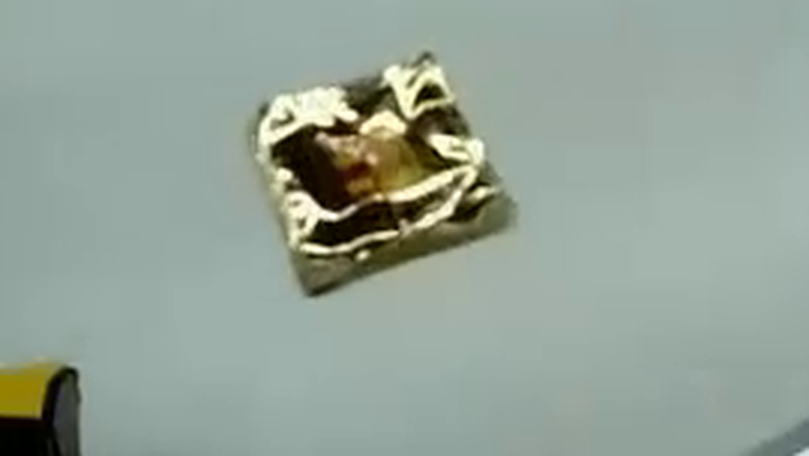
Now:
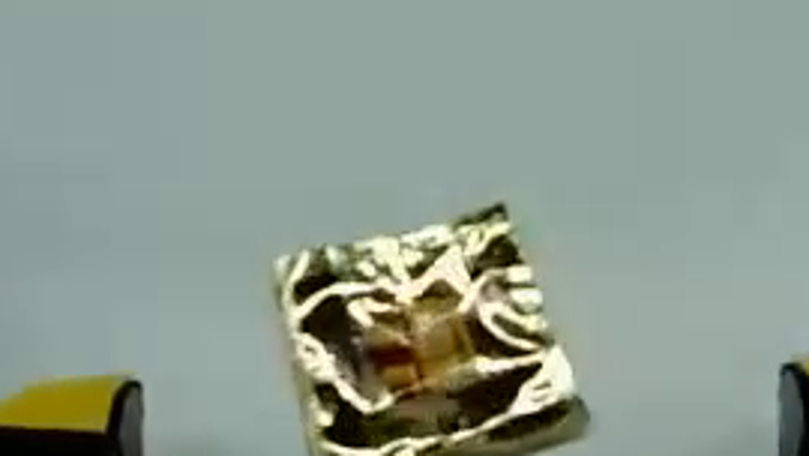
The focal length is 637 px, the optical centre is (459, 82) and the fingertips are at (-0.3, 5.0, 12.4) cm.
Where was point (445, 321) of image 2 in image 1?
[392, 141]
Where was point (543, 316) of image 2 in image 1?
[469, 135]
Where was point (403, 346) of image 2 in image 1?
[360, 163]
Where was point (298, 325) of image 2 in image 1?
[271, 156]
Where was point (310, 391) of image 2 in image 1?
[285, 207]
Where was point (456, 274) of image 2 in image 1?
[398, 106]
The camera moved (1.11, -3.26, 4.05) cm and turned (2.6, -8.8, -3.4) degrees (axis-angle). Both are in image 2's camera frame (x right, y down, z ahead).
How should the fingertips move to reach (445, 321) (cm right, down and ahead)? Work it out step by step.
In image 1: (392, 141)
Lens distortion: small
Corrected for the turn = (392, 141) rotated by (-2.6, 8.8, 3.4) degrees = (486, 169)
Shift in y = 169 - 321 = -152 px
Pixels from centre = 169 - 82 = 87 px
Depth = (focal length * move down - pixels from centre * move ahead) / shift = (637 * (-3.26) - 87 * 4.05) / (-152) = (-2076.62 - 352.35) / (-152) = -2428.97 / (-152) = 16.0 cm
Right of the camera ≈ -0.4 cm
Down from the camera ≈ 6.3 cm
From the fingertips = (right, down, depth) - fingertips = (-0.4, 6.3, 16.0) - (-0.3, 5.0, 12.4) = (-0.1, 1.3, 3.6) cm
Between the fingers? no
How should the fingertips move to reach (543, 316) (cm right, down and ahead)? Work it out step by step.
In image 1: (469, 135)
Lens distortion: too large to triangulate
Depth ≈ 15.1 cm
Right of the camera ≈ 2.1 cm
Down from the camera ≈ 5.9 cm
From the fingertips = (right, down, depth) - fingertips = (2.1, 5.9, 15.1) - (-0.3, 5.0, 12.4) = (2.4, 0.9, 2.7) cm
Between the fingers? no
